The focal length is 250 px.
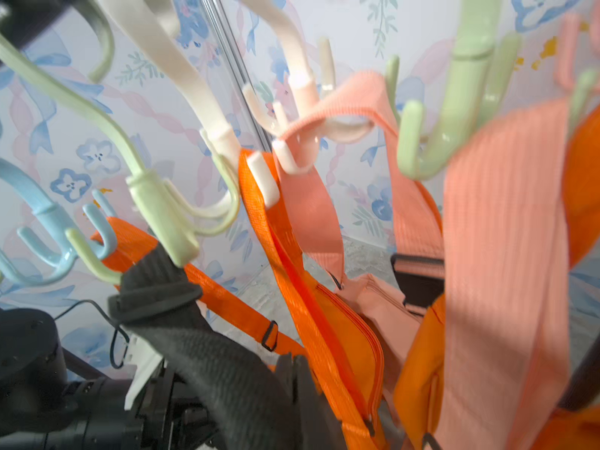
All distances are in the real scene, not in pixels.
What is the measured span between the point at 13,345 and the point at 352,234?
72.5cm

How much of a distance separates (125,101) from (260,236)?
587mm

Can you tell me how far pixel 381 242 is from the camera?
2.375ft

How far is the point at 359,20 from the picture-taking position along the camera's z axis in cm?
44.8

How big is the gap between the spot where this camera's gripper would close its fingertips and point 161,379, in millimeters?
206

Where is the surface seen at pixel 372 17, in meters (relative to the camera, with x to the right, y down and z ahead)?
(0.124, -0.330, 0.432)

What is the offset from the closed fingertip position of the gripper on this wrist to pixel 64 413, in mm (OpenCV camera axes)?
(-188, 90, 104)

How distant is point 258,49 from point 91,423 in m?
0.702

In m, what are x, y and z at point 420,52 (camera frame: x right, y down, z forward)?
(0.197, -0.264, 0.416)

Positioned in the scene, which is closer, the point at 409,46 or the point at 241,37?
the point at 409,46

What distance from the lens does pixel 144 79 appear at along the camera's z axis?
22.06 inches

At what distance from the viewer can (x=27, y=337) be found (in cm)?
17.3

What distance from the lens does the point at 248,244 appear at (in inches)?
33.62

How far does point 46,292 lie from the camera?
51.6 cm

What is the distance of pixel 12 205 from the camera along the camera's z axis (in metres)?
0.458

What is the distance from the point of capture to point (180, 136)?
2.082 ft

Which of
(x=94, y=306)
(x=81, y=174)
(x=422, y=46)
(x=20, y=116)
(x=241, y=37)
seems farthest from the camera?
(x=241, y=37)

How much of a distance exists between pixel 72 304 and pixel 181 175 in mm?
362

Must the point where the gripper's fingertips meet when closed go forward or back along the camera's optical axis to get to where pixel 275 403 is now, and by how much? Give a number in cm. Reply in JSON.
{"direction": "back", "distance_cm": 2.8}

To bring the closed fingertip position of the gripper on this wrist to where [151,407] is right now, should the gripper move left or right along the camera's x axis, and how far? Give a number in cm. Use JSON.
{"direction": "left", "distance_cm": 12.2}

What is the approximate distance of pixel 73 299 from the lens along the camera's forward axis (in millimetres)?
551

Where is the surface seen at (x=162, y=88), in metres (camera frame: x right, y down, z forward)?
(-0.323, -0.299, 0.589)

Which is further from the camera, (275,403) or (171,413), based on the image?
(171,413)

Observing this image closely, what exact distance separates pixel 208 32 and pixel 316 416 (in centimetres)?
79.8

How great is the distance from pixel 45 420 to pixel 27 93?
1.723ft

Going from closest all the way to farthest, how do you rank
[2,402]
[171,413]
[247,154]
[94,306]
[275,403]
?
[275,403] < [247,154] < [2,402] < [171,413] < [94,306]

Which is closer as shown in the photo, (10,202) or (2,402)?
(2,402)
